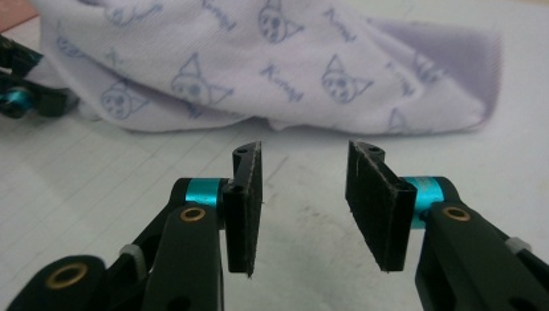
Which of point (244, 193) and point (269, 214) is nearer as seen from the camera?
point (244, 193)

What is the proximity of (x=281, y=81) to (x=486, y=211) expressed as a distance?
0.13m

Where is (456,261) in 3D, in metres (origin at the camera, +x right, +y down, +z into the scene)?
(0.035, 0.020, 0.055)

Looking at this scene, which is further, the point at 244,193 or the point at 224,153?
the point at 224,153

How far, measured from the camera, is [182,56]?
0.17 m

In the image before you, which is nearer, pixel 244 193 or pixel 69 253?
pixel 244 193

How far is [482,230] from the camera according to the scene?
0.06 metres

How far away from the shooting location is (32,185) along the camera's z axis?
18.8cm

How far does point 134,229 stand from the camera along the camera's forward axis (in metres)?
0.16

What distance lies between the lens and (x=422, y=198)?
7.5cm

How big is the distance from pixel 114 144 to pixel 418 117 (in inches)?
8.08

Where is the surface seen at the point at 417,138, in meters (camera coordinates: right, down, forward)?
(0.090, -0.011, 0.182)

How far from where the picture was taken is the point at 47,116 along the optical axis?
22.0cm

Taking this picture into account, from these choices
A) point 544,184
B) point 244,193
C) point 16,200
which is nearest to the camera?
point 244,193

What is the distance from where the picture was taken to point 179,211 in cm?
7.1

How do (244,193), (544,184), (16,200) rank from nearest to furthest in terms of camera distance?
(244,193), (544,184), (16,200)

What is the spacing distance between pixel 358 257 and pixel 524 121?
0.471 ft

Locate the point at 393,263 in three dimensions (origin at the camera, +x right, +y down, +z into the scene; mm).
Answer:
(31, 28, 75)

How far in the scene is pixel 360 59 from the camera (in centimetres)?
17.5

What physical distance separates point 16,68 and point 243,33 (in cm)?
16.8

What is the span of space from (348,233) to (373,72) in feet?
0.32

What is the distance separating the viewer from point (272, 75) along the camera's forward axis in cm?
17.0
